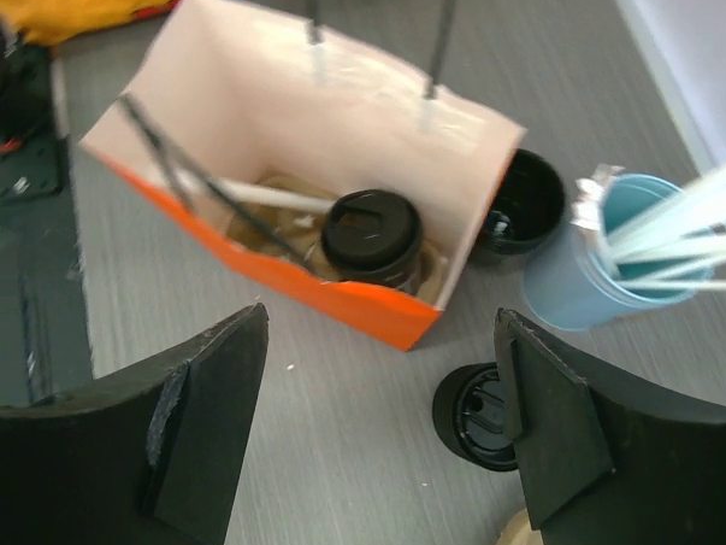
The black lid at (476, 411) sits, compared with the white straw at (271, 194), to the right in the photo.
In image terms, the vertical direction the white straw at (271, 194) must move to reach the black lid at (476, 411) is down.
